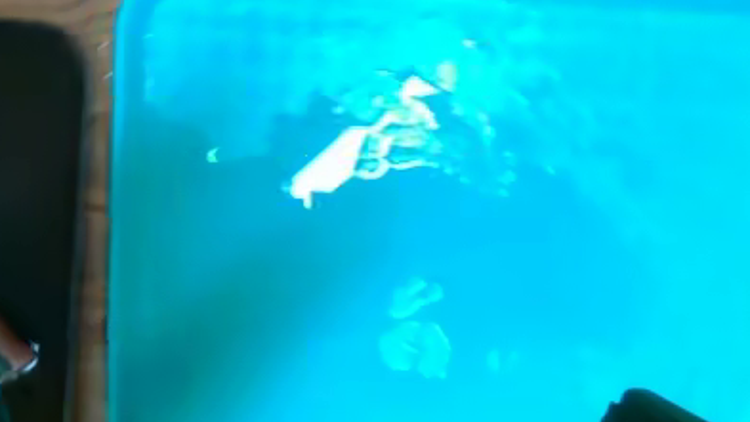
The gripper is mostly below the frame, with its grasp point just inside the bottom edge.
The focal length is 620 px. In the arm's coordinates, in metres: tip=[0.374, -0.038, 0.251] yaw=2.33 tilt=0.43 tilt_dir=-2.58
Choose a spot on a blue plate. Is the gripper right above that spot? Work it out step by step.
Blue plate: at (474, 165)
Spot straight below the gripper: (267, 240)
Offset right in the picture ≈ 0.118 m
Offset up in the picture ≈ 0.044 m
Picture right, in the arm's axes = (cos(yaw), sin(yaw)) = (cos(2.33), sin(2.33)) = (-0.688, 0.725)
Picture up, in the arm's axes = (-sin(yaw), cos(yaw)) = (-0.725, -0.688)
Move = offset right × picture right + offset up × picture up = 0.118 × (-0.688, 0.725) + 0.044 × (-0.725, -0.688) = (-0.113, 0.055) m
Goal = tip + move = (0.374, -0.038) + (-0.113, 0.055) = (0.261, 0.017) m
Length of the move = √((-0.113)² + 0.055²) = 0.126 m
Lined up (within 0.02 m)? 0.126 ≥ 0.02, so no
